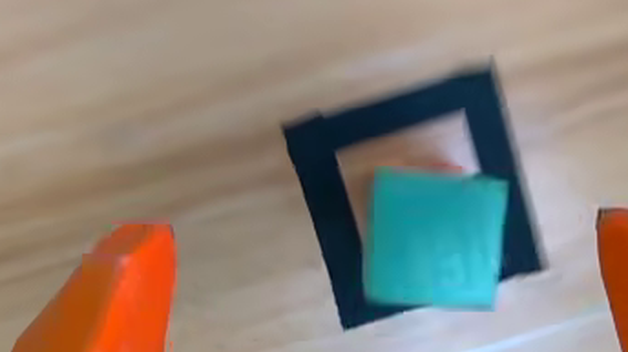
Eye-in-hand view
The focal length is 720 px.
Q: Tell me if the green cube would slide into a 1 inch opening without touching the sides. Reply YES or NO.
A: NO.
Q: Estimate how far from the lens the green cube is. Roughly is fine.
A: About 10 inches.
